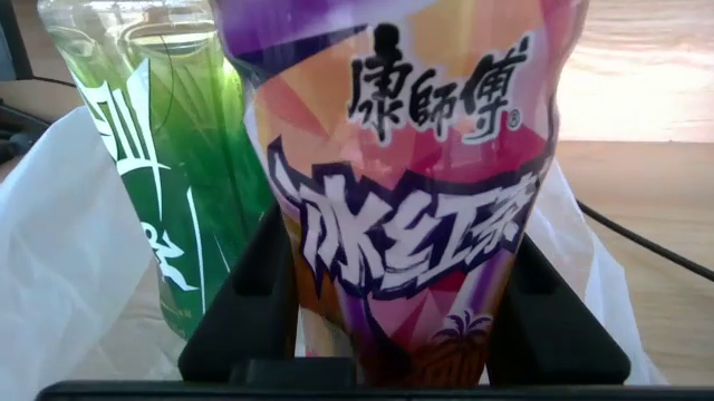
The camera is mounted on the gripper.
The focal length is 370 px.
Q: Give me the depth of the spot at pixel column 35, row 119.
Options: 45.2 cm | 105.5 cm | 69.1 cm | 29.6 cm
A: 45.2 cm
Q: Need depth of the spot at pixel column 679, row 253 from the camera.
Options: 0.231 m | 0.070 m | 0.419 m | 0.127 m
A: 0.231 m
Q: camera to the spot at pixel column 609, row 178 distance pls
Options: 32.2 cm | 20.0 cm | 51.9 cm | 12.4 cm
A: 32.2 cm
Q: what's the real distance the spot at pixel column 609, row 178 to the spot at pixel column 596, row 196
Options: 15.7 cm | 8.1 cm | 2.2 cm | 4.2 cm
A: 4.2 cm
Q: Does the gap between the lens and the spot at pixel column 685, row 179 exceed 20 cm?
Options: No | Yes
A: Yes
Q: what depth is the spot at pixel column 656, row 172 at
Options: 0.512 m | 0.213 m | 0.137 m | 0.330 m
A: 0.330 m
